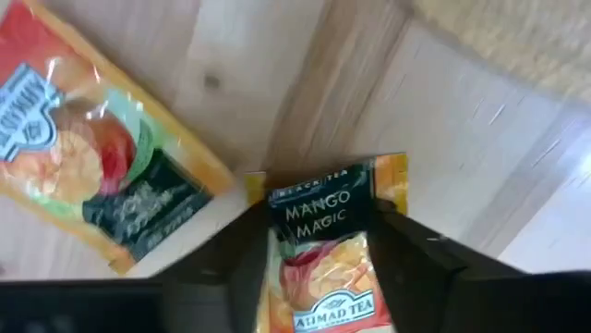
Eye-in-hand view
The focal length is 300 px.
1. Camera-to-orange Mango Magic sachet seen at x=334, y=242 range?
Around 97 mm.
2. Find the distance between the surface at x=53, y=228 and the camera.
Around 100 mm.
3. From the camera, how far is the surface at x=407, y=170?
Around 89 mm.
